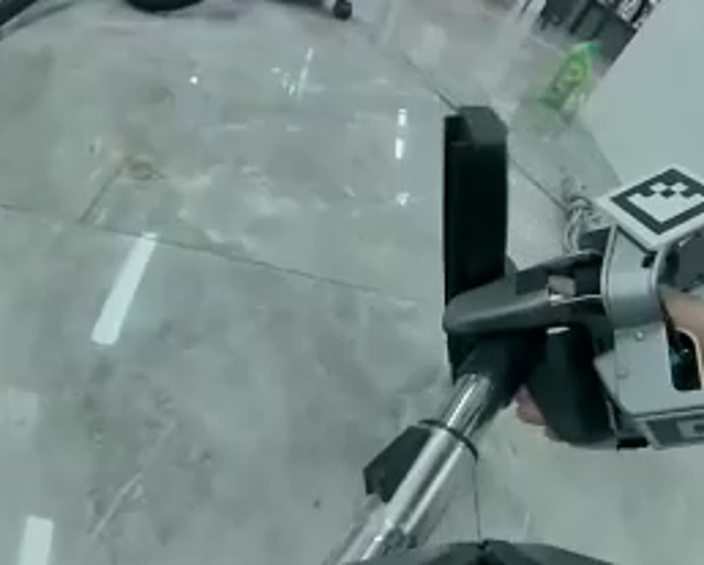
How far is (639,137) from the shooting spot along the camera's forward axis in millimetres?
906

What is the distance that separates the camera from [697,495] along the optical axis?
1.162 feet

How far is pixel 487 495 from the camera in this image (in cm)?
31.4

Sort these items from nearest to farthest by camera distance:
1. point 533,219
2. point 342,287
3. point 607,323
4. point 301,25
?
1. point 607,323
2. point 342,287
3. point 533,219
4. point 301,25

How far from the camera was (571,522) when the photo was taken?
1.012 ft

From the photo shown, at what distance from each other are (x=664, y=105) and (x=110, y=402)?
48.29 inches

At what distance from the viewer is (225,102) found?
0.603 m

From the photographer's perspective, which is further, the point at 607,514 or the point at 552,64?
the point at 552,64

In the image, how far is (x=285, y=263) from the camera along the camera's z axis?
434mm

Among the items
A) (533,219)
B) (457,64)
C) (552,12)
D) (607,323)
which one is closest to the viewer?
(607,323)

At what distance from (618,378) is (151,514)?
1.004 feet

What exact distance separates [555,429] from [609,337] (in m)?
0.074

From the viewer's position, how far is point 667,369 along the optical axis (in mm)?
153

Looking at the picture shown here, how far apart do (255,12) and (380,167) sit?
581 millimetres

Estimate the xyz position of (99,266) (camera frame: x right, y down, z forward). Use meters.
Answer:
(-0.231, -0.019, 0.378)

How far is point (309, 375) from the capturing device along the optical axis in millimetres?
359

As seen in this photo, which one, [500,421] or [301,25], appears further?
[301,25]

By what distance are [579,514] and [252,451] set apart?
0.305 meters

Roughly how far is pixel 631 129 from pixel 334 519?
1.179 meters

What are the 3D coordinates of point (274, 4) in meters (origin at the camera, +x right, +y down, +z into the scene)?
(-0.215, -0.662, 0.954)

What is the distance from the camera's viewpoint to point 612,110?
1039 mm

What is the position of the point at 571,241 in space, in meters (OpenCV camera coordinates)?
(0.355, -0.077, 0.621)

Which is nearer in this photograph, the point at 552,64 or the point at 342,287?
the point at 342,287
